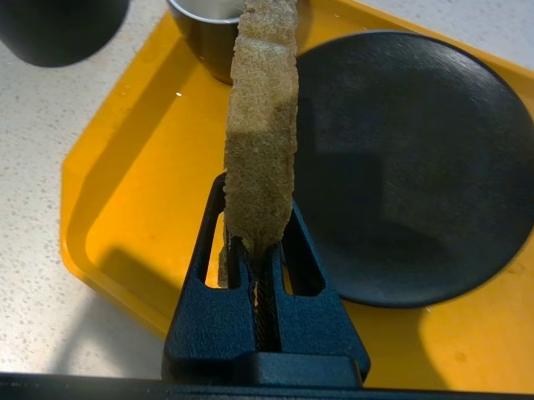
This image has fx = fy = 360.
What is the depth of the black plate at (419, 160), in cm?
25.3
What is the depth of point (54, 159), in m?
0.312
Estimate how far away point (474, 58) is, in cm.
25.0
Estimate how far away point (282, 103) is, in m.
0.080
